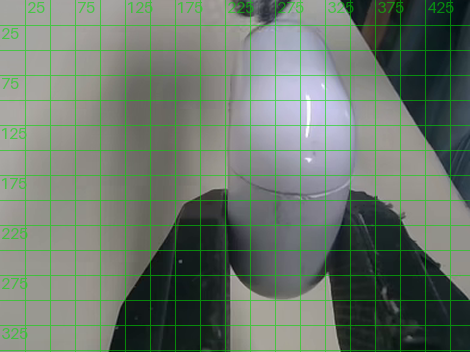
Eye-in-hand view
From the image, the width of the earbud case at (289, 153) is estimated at 0.019m.
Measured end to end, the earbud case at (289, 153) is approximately 0.049m.
